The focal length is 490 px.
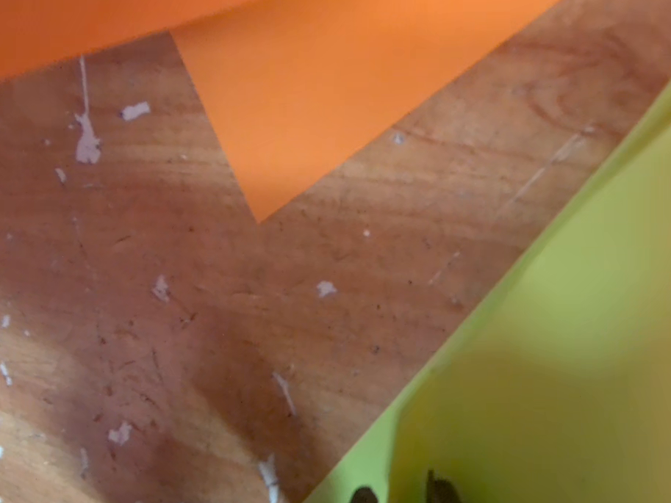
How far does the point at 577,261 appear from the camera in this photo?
81mm

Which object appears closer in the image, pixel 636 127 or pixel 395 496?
pixel 636 127

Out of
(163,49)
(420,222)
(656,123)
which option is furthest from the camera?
(163,49)

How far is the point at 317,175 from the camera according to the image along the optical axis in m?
0.108

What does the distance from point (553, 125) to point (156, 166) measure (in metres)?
0.098

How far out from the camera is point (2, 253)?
17.5 centimetres

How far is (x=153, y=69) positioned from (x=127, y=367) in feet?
0.251

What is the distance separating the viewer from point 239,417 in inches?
5.07

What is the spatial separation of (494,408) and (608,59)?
6.1cm

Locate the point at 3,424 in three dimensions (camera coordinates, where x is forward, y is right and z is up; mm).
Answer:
(187, -110, -54)

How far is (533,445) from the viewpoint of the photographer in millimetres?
87

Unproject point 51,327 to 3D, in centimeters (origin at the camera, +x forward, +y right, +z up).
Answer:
(16.6, -8.5, -2.1)

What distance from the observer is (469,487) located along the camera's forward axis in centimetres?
9.5

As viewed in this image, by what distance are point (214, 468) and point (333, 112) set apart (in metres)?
0.090

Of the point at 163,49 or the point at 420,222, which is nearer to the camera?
the point at 420,222

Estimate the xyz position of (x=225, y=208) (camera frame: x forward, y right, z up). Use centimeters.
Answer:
(12.3, -2.5, 1.0)

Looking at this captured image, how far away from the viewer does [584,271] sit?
0.264 ft

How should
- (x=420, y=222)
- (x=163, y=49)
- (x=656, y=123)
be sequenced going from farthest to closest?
(x=163, y=49), (x=420, y=222), (x=656, y=123)

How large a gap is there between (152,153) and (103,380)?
65mm

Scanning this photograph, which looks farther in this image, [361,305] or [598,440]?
[361,305]

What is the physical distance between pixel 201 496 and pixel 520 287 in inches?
4.01

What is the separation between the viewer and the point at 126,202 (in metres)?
0.142

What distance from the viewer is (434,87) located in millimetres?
92
